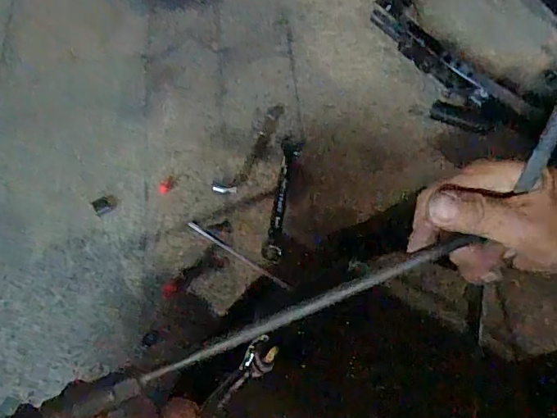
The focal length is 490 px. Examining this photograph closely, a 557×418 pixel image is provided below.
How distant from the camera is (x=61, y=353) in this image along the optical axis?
20.42 inches

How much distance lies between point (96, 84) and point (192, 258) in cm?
28.7

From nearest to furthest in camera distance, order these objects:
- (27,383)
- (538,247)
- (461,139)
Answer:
(538,247)
(27,383)
(461,139)

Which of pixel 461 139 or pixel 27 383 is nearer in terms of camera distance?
pixel 27 383

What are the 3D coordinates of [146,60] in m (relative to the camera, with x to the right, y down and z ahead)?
(-0.183, -0.206, 0.685)

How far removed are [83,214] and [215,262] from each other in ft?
0.550

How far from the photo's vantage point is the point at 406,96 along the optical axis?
67.0 centimetres

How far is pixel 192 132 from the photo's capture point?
0.631 metres

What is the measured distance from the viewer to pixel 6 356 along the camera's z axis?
1.685 ft

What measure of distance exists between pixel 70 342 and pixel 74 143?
0.813ft

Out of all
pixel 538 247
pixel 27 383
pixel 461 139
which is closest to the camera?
pixel 538 247

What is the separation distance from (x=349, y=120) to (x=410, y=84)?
10.1 cm

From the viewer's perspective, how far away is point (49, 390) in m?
0.503

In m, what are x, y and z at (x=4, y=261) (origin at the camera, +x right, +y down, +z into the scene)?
(-0.307, 0.059, 0.553)

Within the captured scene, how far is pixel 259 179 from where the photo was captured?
0.610 metres

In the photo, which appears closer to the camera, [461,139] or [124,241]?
[124,241]

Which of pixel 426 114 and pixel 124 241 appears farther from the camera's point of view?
pixel 426 114

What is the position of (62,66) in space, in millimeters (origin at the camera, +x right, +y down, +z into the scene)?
(-294, -194, 673)

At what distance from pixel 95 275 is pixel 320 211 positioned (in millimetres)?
271

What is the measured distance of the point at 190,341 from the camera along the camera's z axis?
0.526 meters

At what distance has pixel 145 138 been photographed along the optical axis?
2.049 feet

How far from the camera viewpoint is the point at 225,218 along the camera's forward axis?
58.8 cm

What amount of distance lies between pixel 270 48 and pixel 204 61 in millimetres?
93
